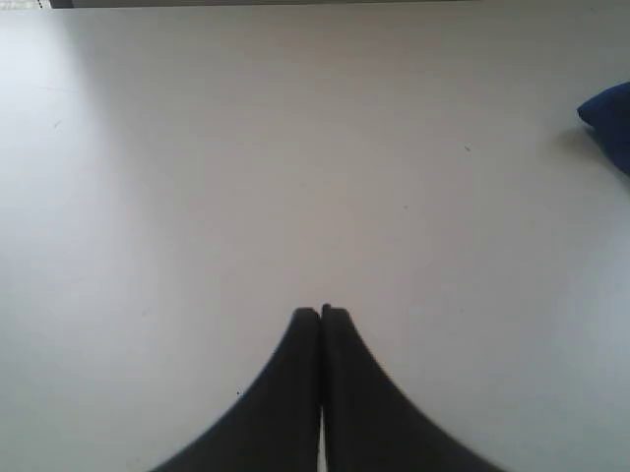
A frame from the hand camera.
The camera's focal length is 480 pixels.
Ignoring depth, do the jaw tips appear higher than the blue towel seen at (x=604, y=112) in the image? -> No.
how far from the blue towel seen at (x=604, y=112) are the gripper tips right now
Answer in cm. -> Looks like 38.7 centimetres.
